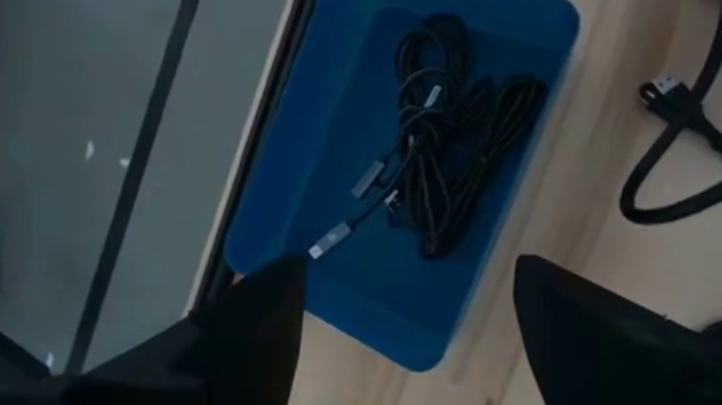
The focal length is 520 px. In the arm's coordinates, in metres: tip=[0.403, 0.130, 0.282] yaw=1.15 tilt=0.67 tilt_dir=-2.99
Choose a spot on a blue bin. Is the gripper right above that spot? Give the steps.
Blue bin: at (391, 298)
Spot straight below the gripper: (549, 292)
Offset right in the picture ≈ -0.121 m
Offset up in the picture ≈ -0.002 m
Picture right, in the arm's axes = (cos(yaw), sin(yaw)) = (cos(1.15), sin(1.15)) = (0.408, 0.913)
Picture up, in the arm's axes = (-sin(yaw), cos(yaw)) = (-0.913, 0.408)
Move = offset right × picture right + offset up × picture up = -0.121 × (0.408, 0.913) + (-0.002) × (-0.913, 0.408) = (-0.048, -0.111) m
New position = tip + move = (0.403, 0.130) + (-0.048, -0.111) = (0.355, 0.019) m
Length of the move = √((-0.048)² + (-0.111)²) = 0.121 m
Lined up (within 0.02 m)? 0.121 ≥ 0.02, so no
